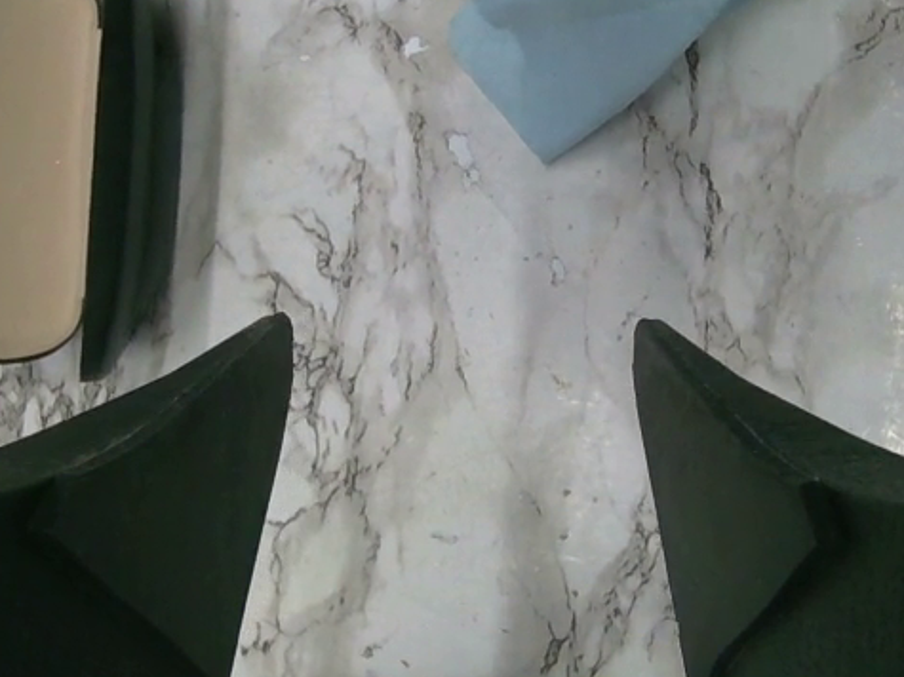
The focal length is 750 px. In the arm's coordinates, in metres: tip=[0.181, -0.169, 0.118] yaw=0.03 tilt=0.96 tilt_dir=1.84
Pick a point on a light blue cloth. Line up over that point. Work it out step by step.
Light blue cloth: pixel (575, 23)
Going straight down, the gripper lands at: (575, 313)
Offset right in the image ≈ 0.010 m
Offset up in the image ≈ 0.084 m
Image right, in the arm's axes = (cos(yaw), sin(yaw)) = (cos(0.03), sin(0.03)) = (1.000, 0.030)
Image up, in the arm's axes = (-sin(yaw), cos(yaw)) = (-0.030, 1.000)
Move = offset right × image right + offset up × image up = 0.010 × (1.000, 0.030) + 0.084 × (-0.030, 1.000) = (0.007, 0.084) m
New position = tip + move = (0.181, -0.169) + (0.007, 0.084) = (0.188, -0.085) m
Length of the move = √(0.007² + 0.084²) = 0.084 m
Lined up before moving (within 0.02 m)? 0.084 ≥ 0.02, so no
